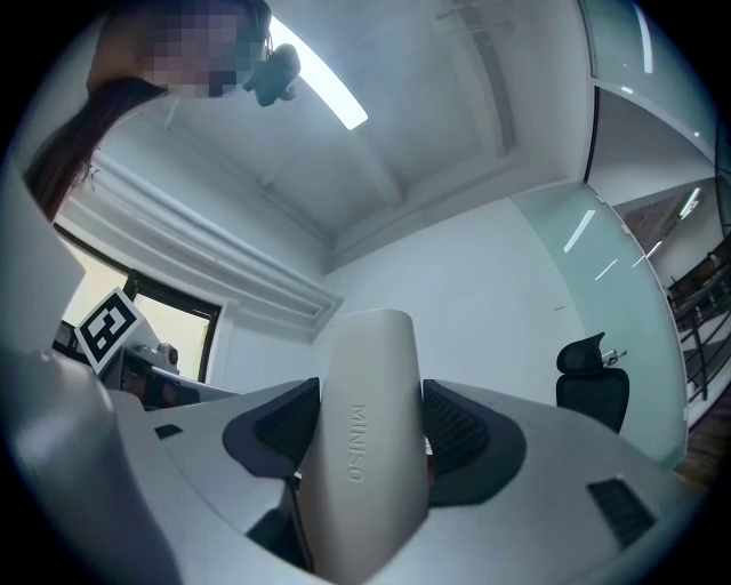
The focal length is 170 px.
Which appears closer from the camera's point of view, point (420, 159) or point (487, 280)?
point (487, 280)

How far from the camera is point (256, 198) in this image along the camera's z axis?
212.6 cm

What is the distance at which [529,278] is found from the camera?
1.078 meters

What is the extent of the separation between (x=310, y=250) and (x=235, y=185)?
1.516 m

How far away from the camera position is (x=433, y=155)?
2.098 meters

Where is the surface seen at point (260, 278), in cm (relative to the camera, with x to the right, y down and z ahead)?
(-109.9, -17.8, 163.6)

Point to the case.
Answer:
[366,383]

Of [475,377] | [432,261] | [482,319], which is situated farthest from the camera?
[432,261]

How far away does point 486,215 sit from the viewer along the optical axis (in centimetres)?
149.3

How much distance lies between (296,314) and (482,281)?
2212mm

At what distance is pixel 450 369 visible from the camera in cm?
119.6

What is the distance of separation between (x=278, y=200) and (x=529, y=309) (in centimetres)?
337.1

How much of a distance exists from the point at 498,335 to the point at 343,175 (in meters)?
2.719

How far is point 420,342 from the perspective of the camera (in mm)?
1427

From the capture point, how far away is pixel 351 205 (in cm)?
271.0

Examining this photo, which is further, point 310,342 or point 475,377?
point 310,342

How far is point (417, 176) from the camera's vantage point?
7.829 ft

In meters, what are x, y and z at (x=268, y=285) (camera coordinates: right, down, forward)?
(-1.072, -0.113, 1.753)
